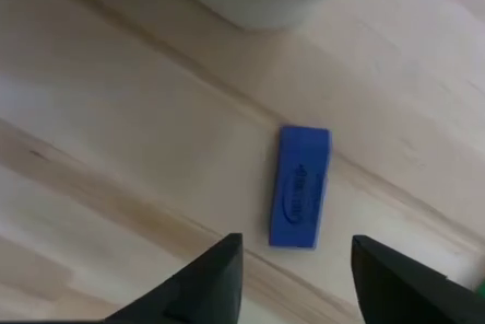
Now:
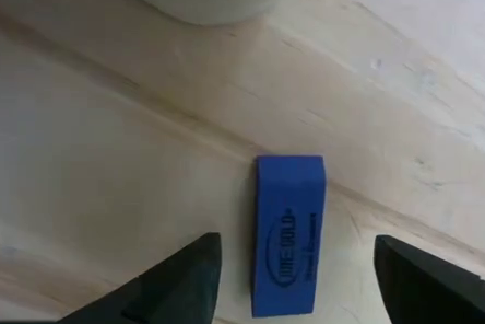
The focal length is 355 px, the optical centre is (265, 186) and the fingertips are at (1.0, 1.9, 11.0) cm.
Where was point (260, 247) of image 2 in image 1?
[279, 191]
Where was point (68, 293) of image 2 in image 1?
[131, 209]
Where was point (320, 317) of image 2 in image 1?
[320, 255]
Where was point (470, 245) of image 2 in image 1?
[446, 215]
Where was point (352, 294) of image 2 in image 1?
[346, 241]
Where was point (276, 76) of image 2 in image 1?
[300, 70]
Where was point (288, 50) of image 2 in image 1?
[311, 53]
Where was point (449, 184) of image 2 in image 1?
[429, 164]
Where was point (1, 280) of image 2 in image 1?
[89, 194]
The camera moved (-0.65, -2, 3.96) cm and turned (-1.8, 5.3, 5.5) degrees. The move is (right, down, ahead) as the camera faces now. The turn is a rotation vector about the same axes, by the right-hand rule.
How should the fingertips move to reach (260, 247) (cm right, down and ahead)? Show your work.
Same point in image 1: (279, 191)
Lens distortion: small
Corrected for the turn = (279, 191) rotated by (1.8, -5.3, -5.5) degrees = (246, 180)
Shift in y = 180 - 247 = -67 px
Pixels from centre = 180 - 186 = -6 px
Depth = (focal length · move down - pixels from centre · move ahead) / shift = (355 · (-2) - (-6) · 3.96) / (-67) = (-710 - (-23.76)) / (-67) = -686.24 / (-67) = 10.2 cm
Right of the camera = (x - centre x) · depth / focal length = (260 - 265) · 10.2 / 355 = -0.1 cm
Down from the camera = (y - centre y) · depth / focal length = (247 - 186) · 10.2 / 355 = 1.8 cm
From the fingertips = (right, down, depth) - fingertips = (-0.1, 1.8, 10.2) - (1.0, 1.9, 11.0) = (-1.1, -0.1, -0.8) cm
Between the fingers? yes
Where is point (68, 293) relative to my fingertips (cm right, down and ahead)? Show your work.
Same point in image 1: (131, 209)
Lens distortion: small
Corrected for the turn = (131, 209) rotated by (1.8, -5.3, -5.5) degrees = (95, 213)
Shift in y = 213 - 293 = -80 px
Pixels from centre = 213 - 186 = 27 px
Depth = (focal length · move down - pixels from centre · move ahead) / shift = (355 · (-2) - 27 · 3.96) / (-80) = (-710 - 106.92) / (-80) = -816.92 / (-80) = 10.2 cm
Right of the camera = (x - centre x) · depth / focal length = (68 - 265) · 10.2 / 355 = -5.7 cm
Down from the camera = (y - centre y) · depth / focal length = (293 - 186) · 10.2 / 355 = 3.1 cm
From the fingertips = (right, down, depth) - fingertips = (-5.7, 3.1, 10.2) - (1.0, 1.9, 11.0) = (-6.7, 1.2, -0.8) cm
Between the fingers? no
